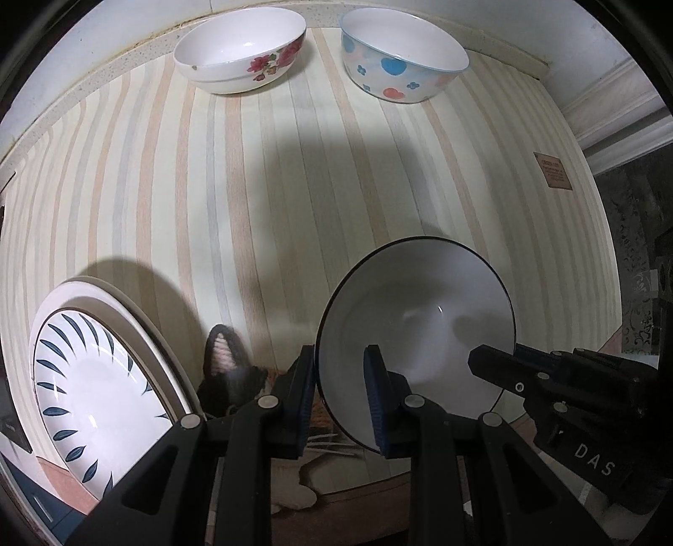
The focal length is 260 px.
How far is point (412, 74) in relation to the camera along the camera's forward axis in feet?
0.528

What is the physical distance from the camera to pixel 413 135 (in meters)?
0.213

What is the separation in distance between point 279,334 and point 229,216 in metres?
0.100

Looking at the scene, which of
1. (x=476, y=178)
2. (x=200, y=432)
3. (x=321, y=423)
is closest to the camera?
(x=200, y=432)

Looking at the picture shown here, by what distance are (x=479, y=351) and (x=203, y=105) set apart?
0.308 meters

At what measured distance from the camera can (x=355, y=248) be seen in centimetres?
19.7

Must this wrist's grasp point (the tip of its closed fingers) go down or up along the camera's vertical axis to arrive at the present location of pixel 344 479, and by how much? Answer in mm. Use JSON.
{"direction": "down", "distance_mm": 139}

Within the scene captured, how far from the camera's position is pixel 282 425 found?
6.7 centimetres

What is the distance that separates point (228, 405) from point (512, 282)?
0.285m

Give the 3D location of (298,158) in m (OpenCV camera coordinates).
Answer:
(-0.033, -0.104, 0.196)

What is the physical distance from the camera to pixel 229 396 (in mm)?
175

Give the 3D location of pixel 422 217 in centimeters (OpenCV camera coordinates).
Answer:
(7.3, -5.6, 20.7)

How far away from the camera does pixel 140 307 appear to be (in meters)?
0.170

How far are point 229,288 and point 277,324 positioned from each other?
1.78 inches

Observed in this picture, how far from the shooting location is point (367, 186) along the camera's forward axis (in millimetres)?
202

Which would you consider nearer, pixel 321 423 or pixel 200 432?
pixel 200 432

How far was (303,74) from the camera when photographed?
0.664 feet

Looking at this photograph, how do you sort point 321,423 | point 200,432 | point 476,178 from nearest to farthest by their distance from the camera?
point 200,432
point 321,423
point 476,178

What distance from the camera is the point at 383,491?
183 mm

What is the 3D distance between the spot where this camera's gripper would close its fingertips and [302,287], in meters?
0.072

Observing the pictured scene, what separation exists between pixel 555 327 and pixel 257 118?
15.56 inches

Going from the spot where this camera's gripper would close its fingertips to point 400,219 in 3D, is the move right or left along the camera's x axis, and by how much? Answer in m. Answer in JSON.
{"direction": "right", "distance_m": 0.052}

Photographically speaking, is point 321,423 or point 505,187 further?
point 505,187

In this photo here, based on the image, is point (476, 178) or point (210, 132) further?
point (476, 178)

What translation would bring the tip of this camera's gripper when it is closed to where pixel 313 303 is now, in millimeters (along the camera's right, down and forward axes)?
(-18, -20, 59)

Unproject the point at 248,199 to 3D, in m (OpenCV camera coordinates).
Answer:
(-0.071, -0.067, 0.188)

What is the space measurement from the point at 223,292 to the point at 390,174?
0.168m
